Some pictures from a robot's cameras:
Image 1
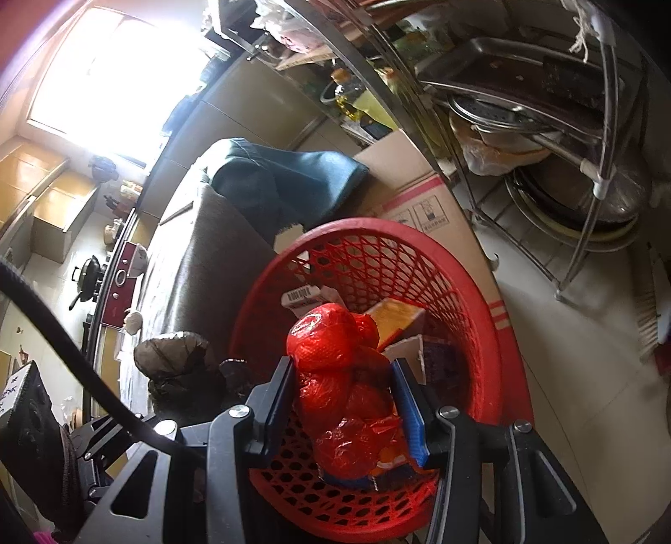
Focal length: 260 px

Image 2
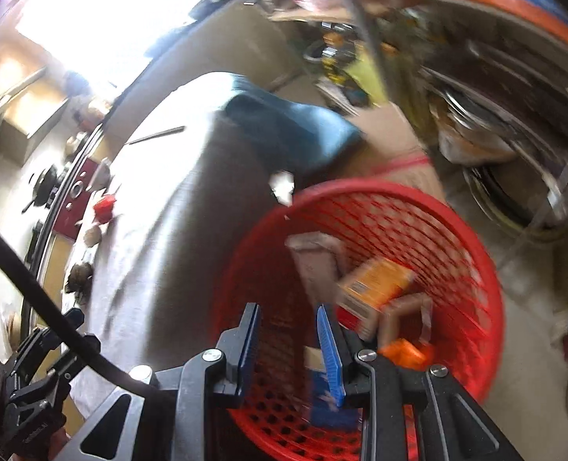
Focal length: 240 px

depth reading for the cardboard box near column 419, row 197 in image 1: 31.6 centimeters
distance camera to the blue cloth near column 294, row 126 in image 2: 37.9 centimeters
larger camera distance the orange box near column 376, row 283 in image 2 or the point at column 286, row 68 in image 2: The point at column 286, row 68 in image 2
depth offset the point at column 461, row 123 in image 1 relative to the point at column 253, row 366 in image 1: 12.8 centimeters
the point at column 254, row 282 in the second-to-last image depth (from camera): 26.7 centimeters
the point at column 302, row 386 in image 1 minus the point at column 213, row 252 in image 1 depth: -14.2 centimeters
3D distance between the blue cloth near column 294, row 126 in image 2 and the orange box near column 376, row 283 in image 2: 28.7 centimeters
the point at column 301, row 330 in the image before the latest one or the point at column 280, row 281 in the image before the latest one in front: The point at column 301, row 330 in the image before the latest one
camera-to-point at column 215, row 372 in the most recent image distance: 6.9 centimeters
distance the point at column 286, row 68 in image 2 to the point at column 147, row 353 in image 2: 169.3 centimeters
